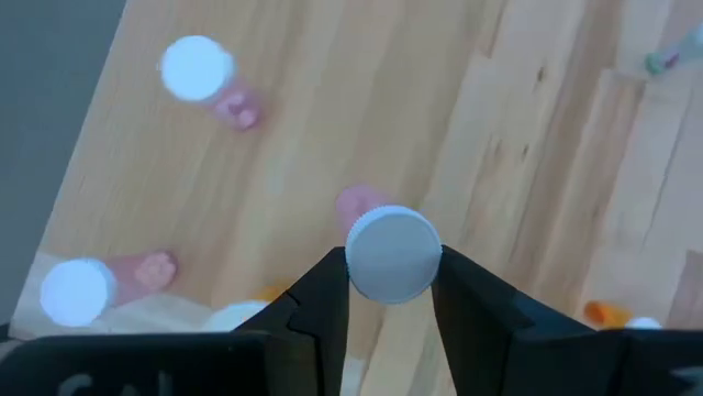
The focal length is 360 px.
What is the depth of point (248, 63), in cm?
20.4
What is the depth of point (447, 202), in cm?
34.7
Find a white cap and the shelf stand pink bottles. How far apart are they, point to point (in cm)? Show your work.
White cap: at (394, 253), depth ≈ 9.5 cm
Shelf stand pink bottles: at (80, 294), depth ≈ 13.9 cm
Gap across the image ≈ 12.2 cm
Depth gap = 13.9 − 9.5 = 4.4 cm
Distance = √(gap across the image² + depth gap²) = √(12.2² + 4.4²) = 13.0 cm
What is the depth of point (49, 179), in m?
1.031
